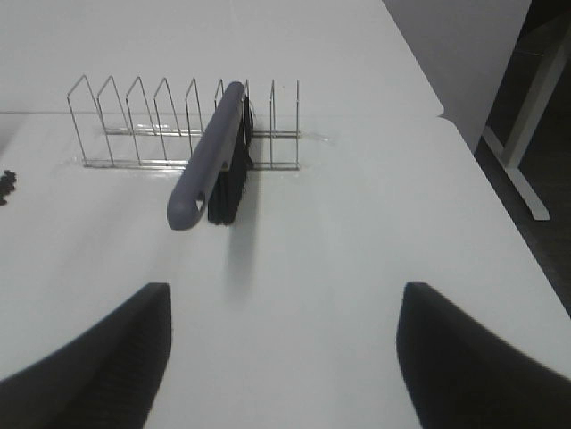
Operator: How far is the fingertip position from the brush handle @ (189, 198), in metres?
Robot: 0.266 metres
